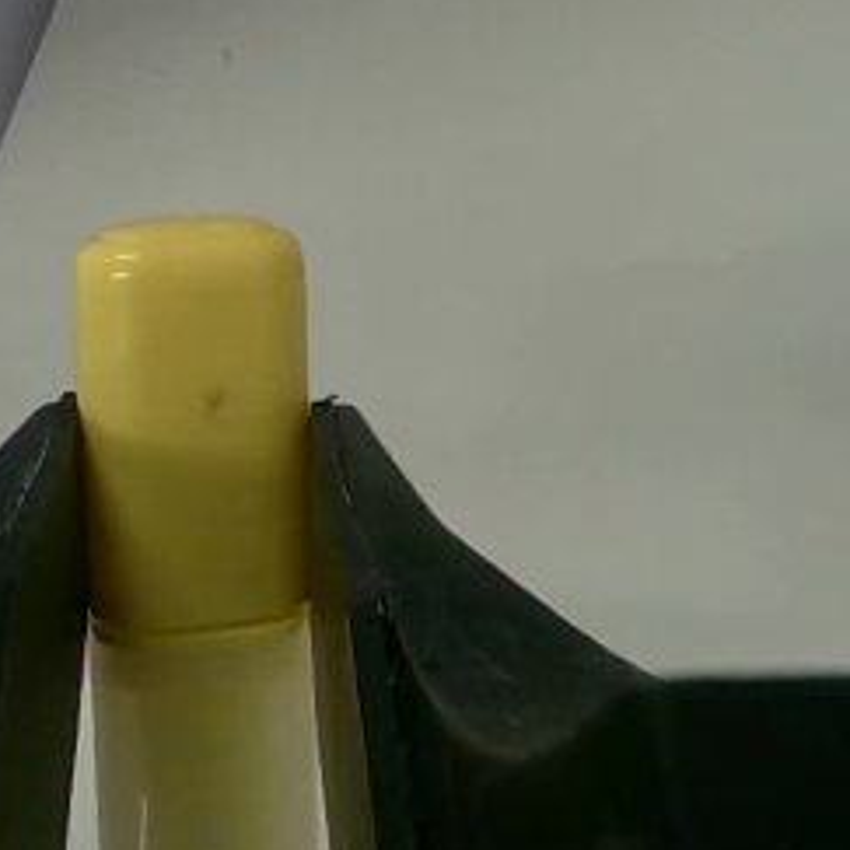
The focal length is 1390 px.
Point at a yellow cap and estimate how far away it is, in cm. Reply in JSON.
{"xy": [187, 306], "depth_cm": 13.5}
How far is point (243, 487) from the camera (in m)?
0.136
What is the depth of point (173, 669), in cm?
13.9
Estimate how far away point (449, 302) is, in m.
0.455
